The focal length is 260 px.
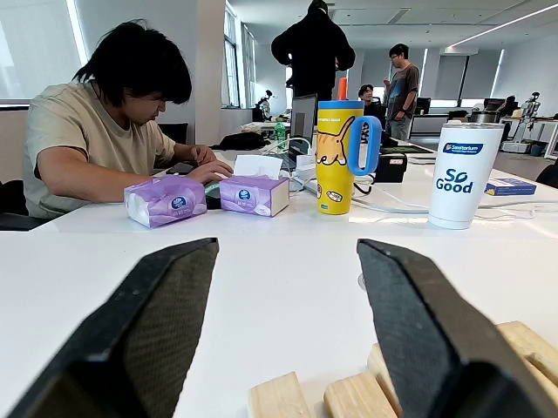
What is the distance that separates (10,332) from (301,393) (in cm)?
28.3

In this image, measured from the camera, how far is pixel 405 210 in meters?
0.535

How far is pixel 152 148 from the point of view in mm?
944

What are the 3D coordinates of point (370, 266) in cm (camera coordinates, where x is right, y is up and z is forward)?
(2.8, -1.3, 8.7)

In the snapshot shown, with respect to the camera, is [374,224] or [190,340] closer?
[190,340]

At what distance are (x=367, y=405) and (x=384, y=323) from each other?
0.127 m

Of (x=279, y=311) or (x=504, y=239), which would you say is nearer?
(x=279, y=311)

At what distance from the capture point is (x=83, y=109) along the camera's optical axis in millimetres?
702

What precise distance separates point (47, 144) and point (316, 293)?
687mm

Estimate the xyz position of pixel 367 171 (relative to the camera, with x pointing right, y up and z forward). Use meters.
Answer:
(0.145, 0.096, 0.460)

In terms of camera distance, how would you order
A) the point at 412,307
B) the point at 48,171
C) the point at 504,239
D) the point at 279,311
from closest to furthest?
1. the point at 412,307
2. the point at 279,311
3. the point at 504,239
4. the point at 48,171

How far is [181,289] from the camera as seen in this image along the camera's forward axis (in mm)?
70

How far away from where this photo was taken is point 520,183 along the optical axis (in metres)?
0.637

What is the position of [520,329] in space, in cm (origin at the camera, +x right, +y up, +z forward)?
(19.2, -8.4, 21.4)

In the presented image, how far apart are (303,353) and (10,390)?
0.228 meters

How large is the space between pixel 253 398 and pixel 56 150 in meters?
0.704

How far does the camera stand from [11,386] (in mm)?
197

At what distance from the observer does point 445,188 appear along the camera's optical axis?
1.464ft

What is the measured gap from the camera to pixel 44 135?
1.968 feet

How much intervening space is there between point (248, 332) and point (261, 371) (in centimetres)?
4.3

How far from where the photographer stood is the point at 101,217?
0.527 meters

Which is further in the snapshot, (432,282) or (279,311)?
(279,311)

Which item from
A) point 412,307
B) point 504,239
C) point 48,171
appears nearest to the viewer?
point 412,307
